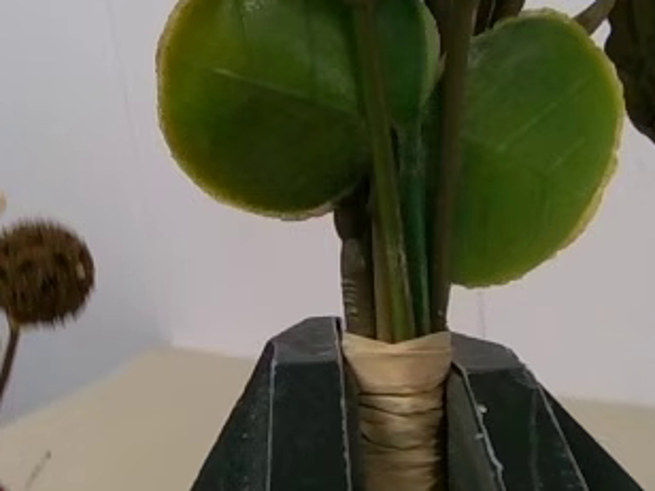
> Under 0.04 m from the camera, pixel (377, 268)?
No.
> Looking at this photo, what's the depth of pixel (381, 288)? Answer in a sentence.
Pixel (381, 288) is at a depth of 0.082 m.
> Tell me the distance from the viewpoint to pixel (341, 181). Answer in a sentence.
From the viewpoint of this photo, pixel (341, 181) is 0.082 m away.
